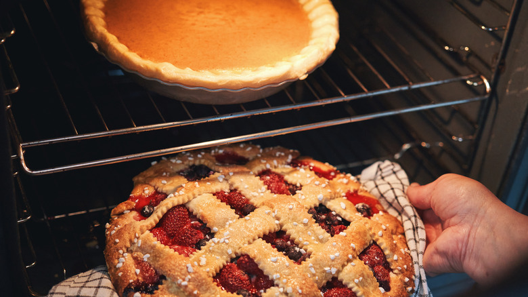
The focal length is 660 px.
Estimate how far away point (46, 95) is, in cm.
75.4
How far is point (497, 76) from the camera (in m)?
0.671
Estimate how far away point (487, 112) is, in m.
0.694
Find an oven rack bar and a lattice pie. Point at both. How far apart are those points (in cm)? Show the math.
Oven rack bar: pixel (238, 140), depth ≈ 61.5 cm
Lattice pie: pixel (254, 228), depth ≈ 59.0 cm
Offset in the image plane ≈ 8.1 cm
Depth offset = 61.5 - 59.0 = 2.5 cm
Total distance = √(offset in the image plane² + depth offset²) = √(8.1² + 2.5²) = 8.5 cm
